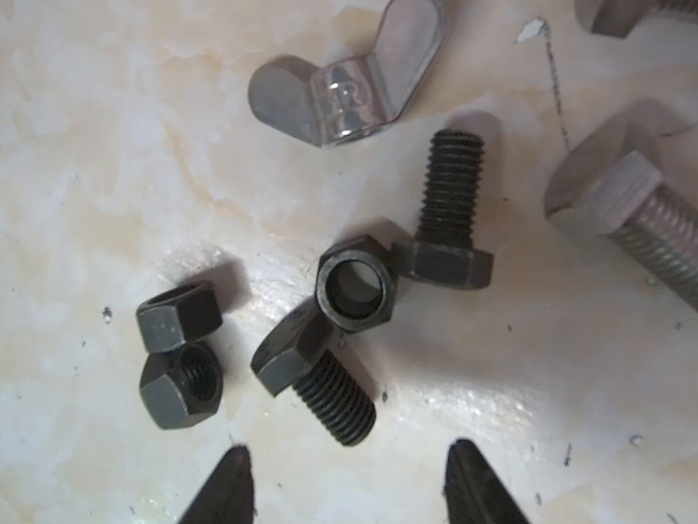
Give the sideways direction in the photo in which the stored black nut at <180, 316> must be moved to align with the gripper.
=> right
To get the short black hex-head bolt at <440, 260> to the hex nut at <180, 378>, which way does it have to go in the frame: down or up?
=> down
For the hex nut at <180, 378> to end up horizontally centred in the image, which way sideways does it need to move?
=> right
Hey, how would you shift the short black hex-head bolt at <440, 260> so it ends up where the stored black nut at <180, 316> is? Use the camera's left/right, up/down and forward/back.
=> 6.4 centimetres to the left / 1.5 centimetres down / 1.6 centimetres forward
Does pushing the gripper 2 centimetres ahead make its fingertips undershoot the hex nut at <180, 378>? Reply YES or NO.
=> YES
